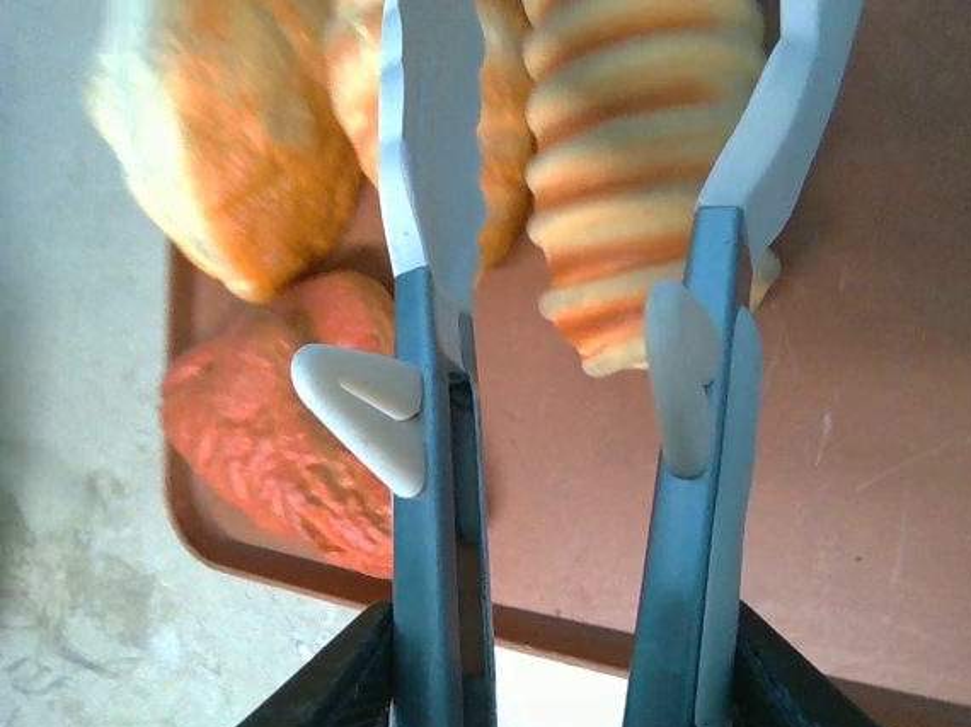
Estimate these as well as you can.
A horizontal scan of the image sees the croissant at (644, 84) before the fake bread roll at (210, 106). At which edge, left or right, does the scan finish?
Left
To place a cup beside the croissant at (644, 84) on the side away from the fake bread roll at (210, 106), should it go left or right of the croissant at (644, 84) in the image?
Right
Which way should the camera turn, left or right, for the tray at (917, 535) to leave the frame before whatever is at the centre of the current view does?
Left
